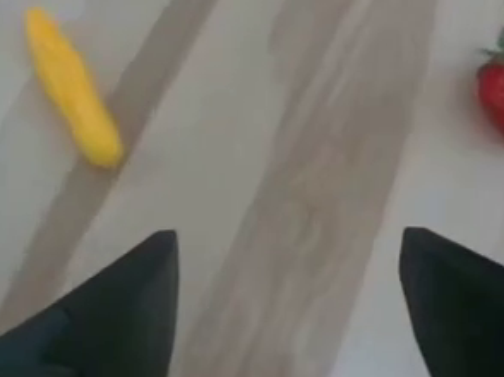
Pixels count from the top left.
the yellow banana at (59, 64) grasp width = 0.015 m
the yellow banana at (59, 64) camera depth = 0.187 m
